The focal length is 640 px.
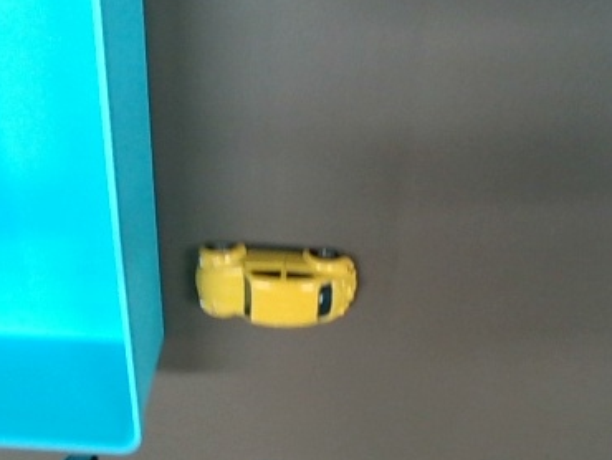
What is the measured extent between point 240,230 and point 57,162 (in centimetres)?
12.3

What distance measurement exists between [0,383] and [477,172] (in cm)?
33.7

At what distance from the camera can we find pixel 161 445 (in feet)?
1.668

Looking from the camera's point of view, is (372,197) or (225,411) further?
(225,411)

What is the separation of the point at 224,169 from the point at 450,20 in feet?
0.534

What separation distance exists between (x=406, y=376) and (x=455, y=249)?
109 millimetres

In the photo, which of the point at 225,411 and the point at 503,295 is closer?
the point at 503,295

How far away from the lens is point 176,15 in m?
0.373

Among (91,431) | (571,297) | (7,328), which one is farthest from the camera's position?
(7,328)

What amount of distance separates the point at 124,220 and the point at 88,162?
102 millimetres

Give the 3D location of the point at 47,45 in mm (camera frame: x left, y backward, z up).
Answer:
(151, -383, 107)

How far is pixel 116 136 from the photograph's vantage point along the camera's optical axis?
12.24 inches

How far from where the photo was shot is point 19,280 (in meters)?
0.450

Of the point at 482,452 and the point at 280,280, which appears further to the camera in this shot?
the point at 482,452

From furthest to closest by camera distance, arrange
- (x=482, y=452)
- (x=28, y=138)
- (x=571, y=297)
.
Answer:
1. (x=482, y=452)
2. (x=571, y=297)
3. (x=28, y=138)

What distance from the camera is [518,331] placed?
17.72 inches

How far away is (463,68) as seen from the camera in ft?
1.238

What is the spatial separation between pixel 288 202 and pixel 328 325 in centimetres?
9.7

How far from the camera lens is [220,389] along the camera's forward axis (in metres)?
0.483

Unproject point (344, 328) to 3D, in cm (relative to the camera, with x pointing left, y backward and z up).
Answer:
(-2.8, -45.6, -7.1)

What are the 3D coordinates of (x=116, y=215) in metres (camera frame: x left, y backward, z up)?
(0.091, -0.314, 0.006)

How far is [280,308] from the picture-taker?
0.411m

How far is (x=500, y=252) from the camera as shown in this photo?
0.426 meters
